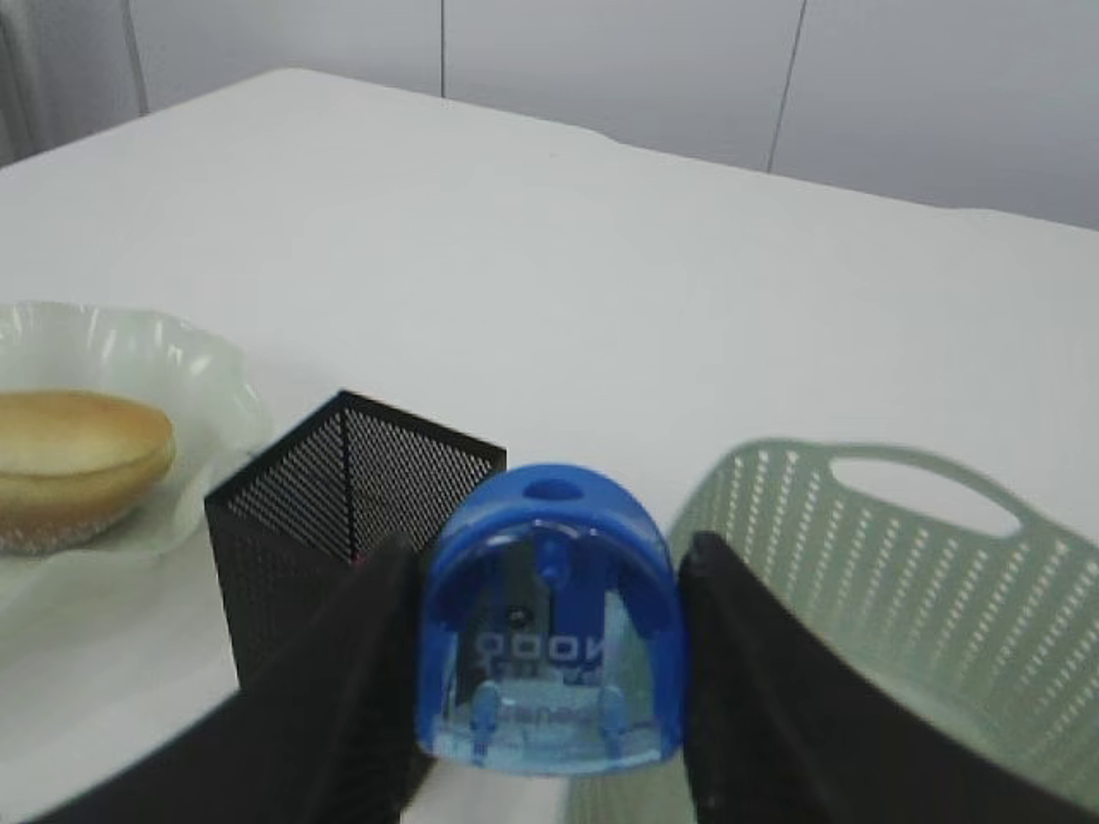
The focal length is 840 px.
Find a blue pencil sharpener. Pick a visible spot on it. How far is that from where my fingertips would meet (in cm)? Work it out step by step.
Where the fingertips would meet: at (545, 556), depth ≈ 12.1 cm
Blue pencil sharpener: at (550, 620), depth ≈ 10.9 cm
Forward = object depth - fingertip depth = 10.9 - 12.1 = -1.2 cm
Right of the fingertips ≈ 0.1 cm
Down from the fingertips ≈ 0.6 cm
Distance = √(forward² + right² + down²) = √((-1.2)² + 0.1² + 0.6²) = 1.3 cm
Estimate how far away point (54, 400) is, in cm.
37.6
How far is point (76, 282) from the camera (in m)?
0.580
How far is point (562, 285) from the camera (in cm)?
62.6
